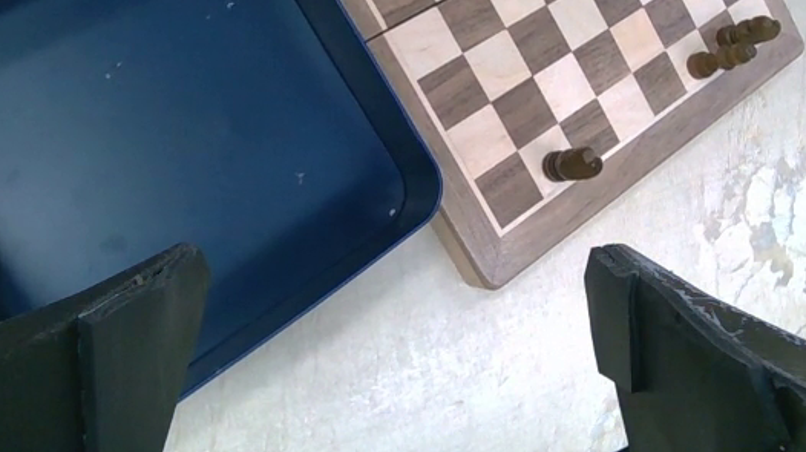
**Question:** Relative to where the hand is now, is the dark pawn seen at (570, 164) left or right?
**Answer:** right

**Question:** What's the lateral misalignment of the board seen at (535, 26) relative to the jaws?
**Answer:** right by 0.061 m

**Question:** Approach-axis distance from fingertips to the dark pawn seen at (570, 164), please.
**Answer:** 0.143 m

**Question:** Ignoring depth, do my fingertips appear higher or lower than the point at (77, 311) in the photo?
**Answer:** higher

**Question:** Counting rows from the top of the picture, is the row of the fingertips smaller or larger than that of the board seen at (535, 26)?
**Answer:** larger

